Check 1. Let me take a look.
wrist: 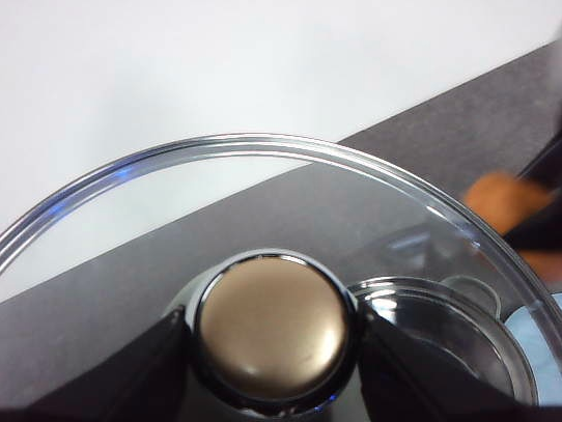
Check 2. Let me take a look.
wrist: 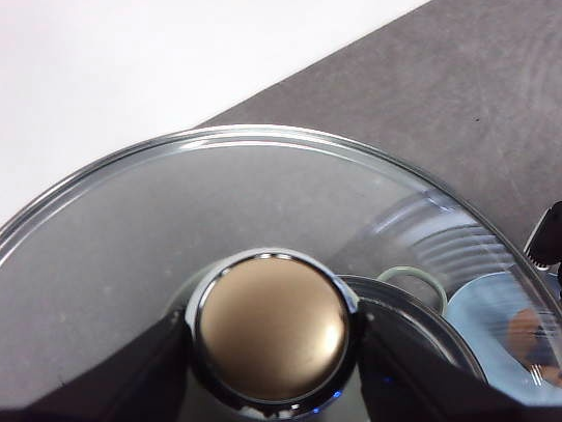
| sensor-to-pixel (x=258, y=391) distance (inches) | 4.1 |
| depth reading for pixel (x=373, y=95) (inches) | 32.1 |
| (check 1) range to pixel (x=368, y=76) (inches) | 35.8 |
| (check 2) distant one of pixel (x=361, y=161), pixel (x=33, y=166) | pixel (x=33, y=166) |
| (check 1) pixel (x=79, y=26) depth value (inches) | 25.5 |
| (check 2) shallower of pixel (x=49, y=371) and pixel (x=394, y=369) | pixel (x=394, y=369) |
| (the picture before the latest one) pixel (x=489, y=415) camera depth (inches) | 2.5 |
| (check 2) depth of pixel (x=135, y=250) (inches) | 21.1 |
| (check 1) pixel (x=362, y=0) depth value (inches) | 32.1 |
